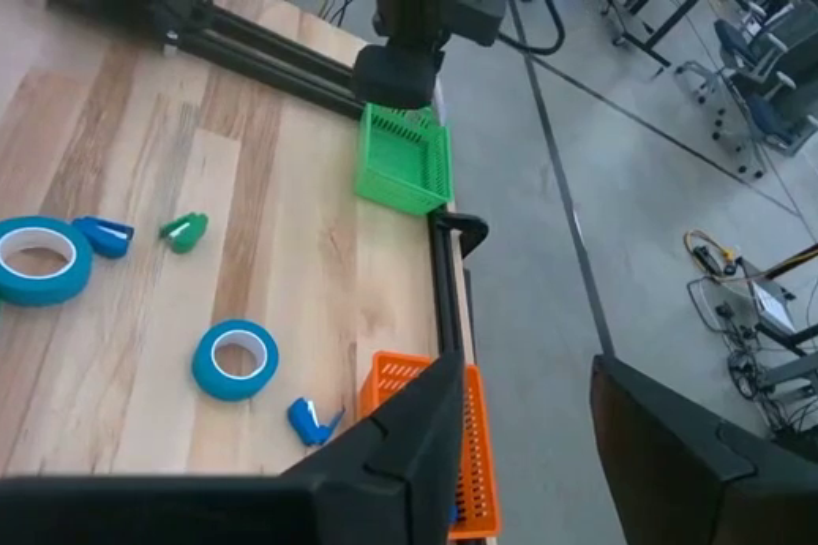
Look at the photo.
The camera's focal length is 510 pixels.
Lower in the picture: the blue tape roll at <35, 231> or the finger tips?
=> The finger tips.
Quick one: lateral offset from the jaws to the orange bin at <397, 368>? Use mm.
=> Left by 88 mm.
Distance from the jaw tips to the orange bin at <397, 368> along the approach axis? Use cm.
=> 31.7 cm.
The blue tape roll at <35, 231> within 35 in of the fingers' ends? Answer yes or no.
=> Yes.
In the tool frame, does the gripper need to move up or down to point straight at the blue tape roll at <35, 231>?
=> Down.
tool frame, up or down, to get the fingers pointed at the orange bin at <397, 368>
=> Down.
